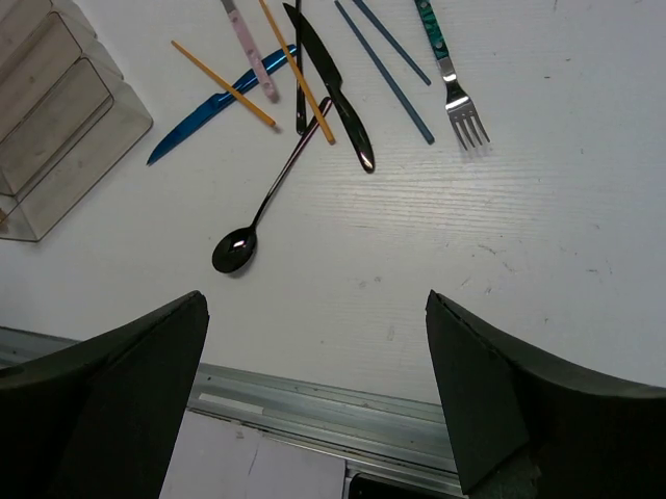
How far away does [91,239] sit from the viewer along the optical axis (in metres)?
0.495

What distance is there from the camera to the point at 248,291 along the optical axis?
42.6cm

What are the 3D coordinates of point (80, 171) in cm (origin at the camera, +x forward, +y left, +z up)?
(50.7, 31.8, 10.6)

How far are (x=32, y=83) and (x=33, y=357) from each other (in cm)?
36.3

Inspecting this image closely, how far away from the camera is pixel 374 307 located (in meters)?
0.386

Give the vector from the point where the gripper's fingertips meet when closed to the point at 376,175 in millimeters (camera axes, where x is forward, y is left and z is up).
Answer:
(246, -48, 94)

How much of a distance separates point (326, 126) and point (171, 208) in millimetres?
201

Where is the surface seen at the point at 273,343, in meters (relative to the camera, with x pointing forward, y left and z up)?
(0.413, 0.061, -0.089)

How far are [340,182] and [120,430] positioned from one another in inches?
13.40

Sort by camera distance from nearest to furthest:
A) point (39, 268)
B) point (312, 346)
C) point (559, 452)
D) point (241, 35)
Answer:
1. point (559, 452)
2. point (312, 346)
3. point (241, 35)
4. point (39, 268)

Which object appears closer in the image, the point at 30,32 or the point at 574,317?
the point at 574,317

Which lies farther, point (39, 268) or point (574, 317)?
point (39, 268)

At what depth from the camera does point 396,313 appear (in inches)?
14.94

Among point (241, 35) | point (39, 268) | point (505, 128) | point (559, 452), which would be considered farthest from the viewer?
point (39, 268)

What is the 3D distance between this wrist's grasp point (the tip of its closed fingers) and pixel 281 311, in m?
0.271

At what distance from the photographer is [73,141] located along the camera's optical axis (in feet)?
1.681

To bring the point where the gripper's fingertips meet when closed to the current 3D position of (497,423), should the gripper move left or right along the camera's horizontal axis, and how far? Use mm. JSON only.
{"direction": "right", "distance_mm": 41}

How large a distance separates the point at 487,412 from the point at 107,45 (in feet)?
2.000

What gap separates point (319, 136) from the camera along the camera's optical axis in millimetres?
416

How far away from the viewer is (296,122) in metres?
0.423

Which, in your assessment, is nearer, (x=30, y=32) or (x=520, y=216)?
(x=520, y=216)

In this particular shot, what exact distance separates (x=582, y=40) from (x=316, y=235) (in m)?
0.293

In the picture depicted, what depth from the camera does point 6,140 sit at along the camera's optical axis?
0.547 metres

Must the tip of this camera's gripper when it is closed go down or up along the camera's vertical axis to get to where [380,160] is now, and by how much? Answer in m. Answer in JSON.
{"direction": "up", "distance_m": 0.109}

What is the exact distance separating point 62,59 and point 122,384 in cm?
59.8

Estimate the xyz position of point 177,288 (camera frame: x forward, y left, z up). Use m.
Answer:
(0.452, 0.173, -0.037)

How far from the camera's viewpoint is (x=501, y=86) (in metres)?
0.368
